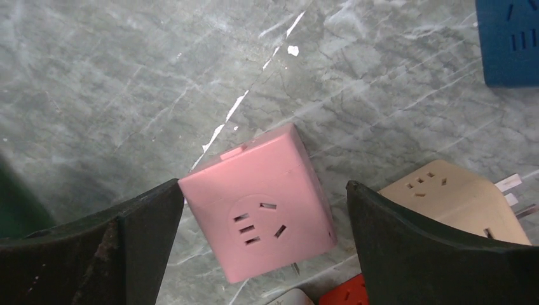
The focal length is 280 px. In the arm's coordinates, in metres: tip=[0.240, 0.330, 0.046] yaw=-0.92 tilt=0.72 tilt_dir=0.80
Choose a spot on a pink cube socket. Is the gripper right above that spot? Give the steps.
Pink cube socket: pixel (253, 193)
Where the gripper would land: (263, 185)
Offset right in the picture ≈ -0.001 m
Offset up in the picture ≈ 0.004 m
Picture right, in the arm's axes = (cos(yaw), sin(yaw)) = (cos(-0.92), sin(-0.92)) = (0.606, -0.796)
Picture up, in the arm's axes = (-sin(yaw), cos(yaw)) = (0.796, 0.606)
Move = offset right × picture right + offset up × picture up = -0.001 × (0.606, -0.796) + 0.004 × (0.796, 0.606) = (0.003, 0.003) m
Goal = tip + move = (0.240, 0.330) + (0.003, 0.003) = (0.243, 0.333) m
Length of the move = √(0.003² + 0.003²) = 0.004 m
Lined up (within 0.02 m)? 0.004 < 0.02, so yes
